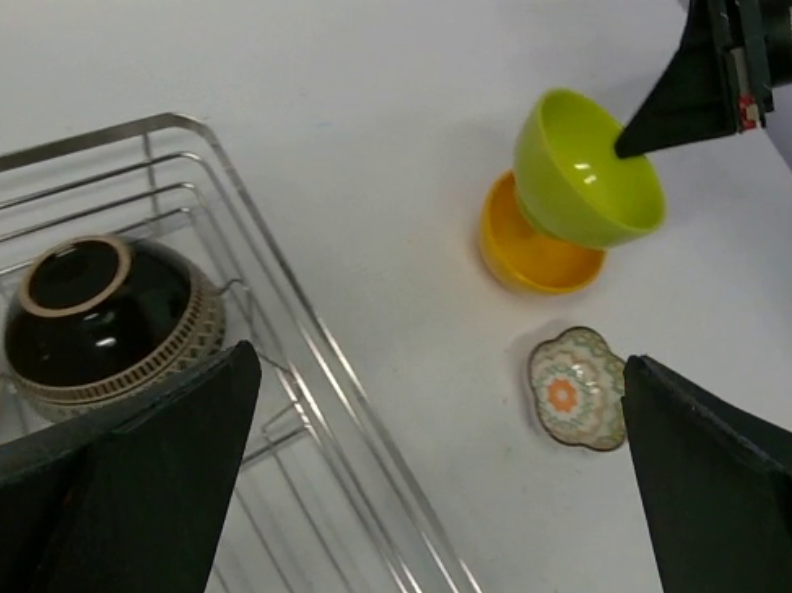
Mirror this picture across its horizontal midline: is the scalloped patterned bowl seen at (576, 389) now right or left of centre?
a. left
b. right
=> b.
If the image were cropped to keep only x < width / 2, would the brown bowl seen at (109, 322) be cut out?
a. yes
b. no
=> b.
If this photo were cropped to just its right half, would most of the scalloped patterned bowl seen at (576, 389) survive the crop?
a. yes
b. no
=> a.
